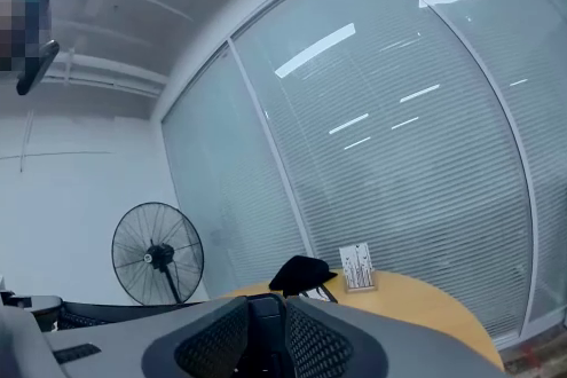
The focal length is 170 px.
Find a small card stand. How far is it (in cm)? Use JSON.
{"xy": [357, 267], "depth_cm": 48.4}
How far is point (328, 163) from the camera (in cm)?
75.2
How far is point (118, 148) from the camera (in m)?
1.277
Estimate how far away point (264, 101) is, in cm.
89.1
